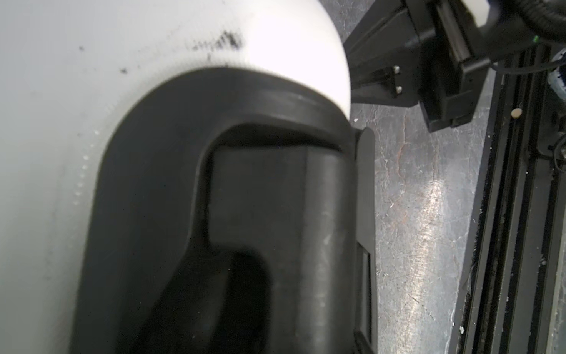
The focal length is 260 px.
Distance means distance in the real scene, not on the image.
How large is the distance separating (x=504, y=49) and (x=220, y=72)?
0.521 feet

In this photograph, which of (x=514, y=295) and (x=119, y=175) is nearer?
(x=119, y=175)

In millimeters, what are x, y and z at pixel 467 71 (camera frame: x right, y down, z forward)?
(99, -53, 132)

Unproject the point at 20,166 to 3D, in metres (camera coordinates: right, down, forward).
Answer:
(-0.062, -0.002, 0.069)

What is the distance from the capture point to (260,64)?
7.1cm

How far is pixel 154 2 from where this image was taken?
0.246 ft

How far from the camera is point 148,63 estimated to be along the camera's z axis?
0.235 ft

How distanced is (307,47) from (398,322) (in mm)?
294

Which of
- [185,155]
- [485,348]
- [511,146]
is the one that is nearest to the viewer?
[185,155]

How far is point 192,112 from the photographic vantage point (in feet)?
0.220

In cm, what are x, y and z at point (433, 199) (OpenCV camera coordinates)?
(18.0, 2.5, 29.0)

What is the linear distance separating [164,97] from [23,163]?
0.119ft

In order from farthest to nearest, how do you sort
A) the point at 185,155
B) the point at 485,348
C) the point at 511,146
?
the point at 511,146 > the point at 485,348 > the point at 185,155

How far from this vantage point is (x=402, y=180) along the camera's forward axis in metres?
0.298

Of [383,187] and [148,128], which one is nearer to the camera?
[148,128]

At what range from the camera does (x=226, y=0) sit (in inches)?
2.93

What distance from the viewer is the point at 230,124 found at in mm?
65

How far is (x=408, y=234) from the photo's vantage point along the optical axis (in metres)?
0.284

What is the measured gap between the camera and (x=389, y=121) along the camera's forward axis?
0.315 metres

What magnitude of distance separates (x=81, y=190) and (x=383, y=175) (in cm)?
28.9

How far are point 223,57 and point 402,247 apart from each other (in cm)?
28.2

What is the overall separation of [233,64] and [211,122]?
0.016 meters
